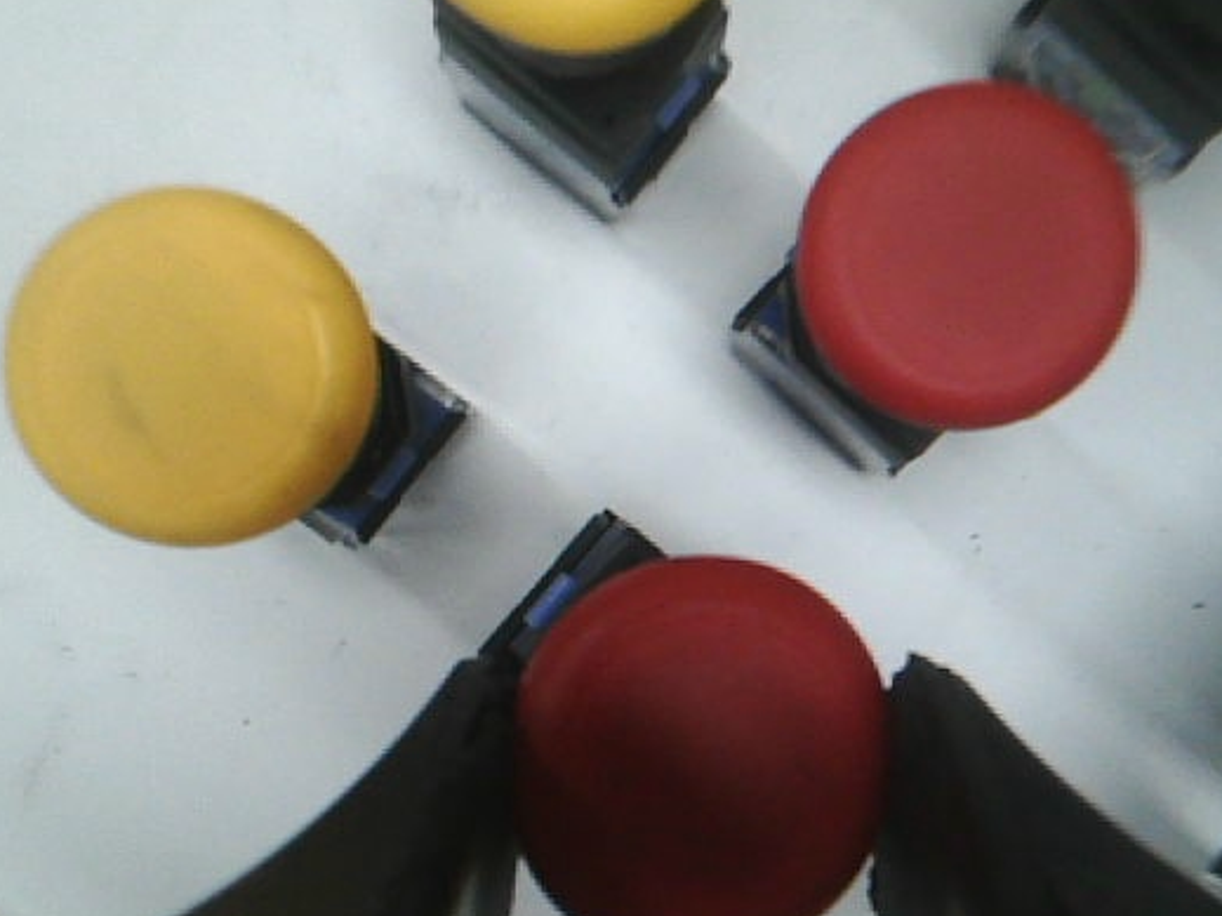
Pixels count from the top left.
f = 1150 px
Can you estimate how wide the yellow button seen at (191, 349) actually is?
38 millimeters
